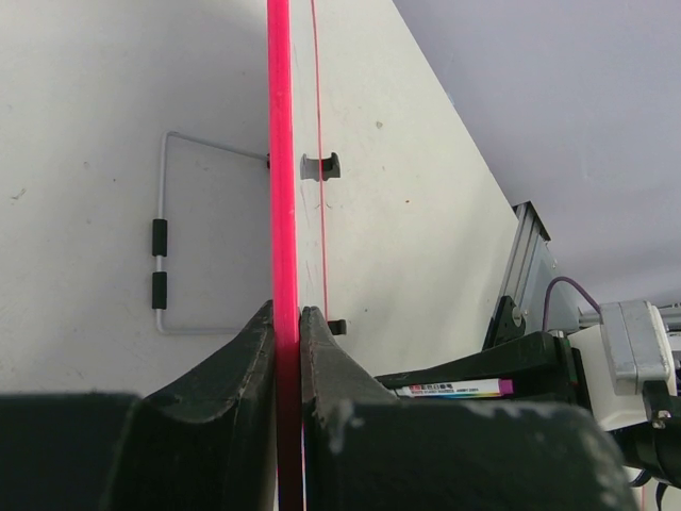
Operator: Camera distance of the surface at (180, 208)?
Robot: I'd say 33.6 cm.
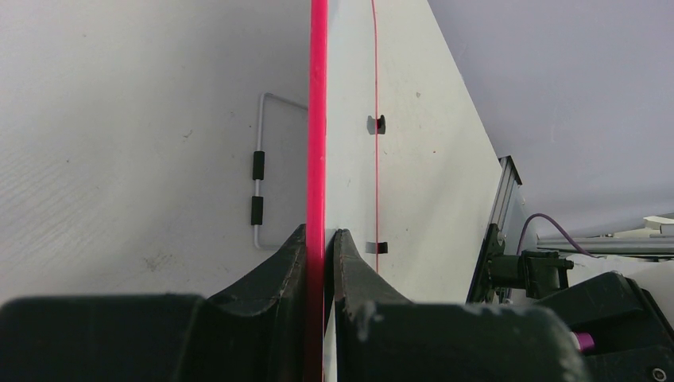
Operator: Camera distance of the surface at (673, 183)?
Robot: I'd say 69.1 cm.
